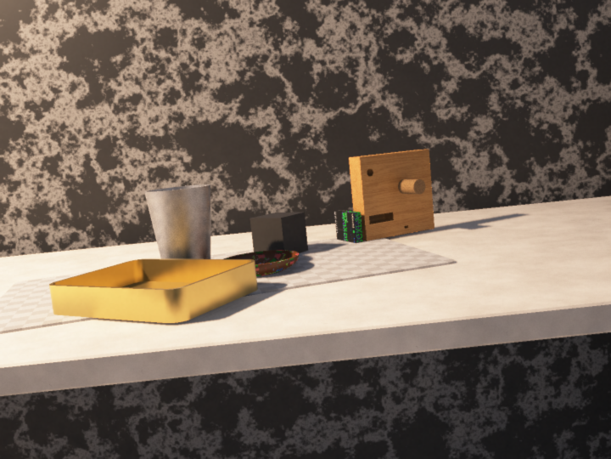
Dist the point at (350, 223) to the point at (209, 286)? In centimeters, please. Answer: 37.5cm
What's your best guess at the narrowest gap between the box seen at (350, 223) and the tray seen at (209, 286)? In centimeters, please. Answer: 27.5cm
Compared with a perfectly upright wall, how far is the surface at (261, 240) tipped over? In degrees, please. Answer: 0 deg
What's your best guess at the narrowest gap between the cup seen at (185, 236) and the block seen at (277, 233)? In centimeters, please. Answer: 9.1cm
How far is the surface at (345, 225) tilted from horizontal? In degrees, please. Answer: 90 deg
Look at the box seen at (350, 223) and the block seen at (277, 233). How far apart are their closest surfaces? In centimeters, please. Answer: 7.4cm
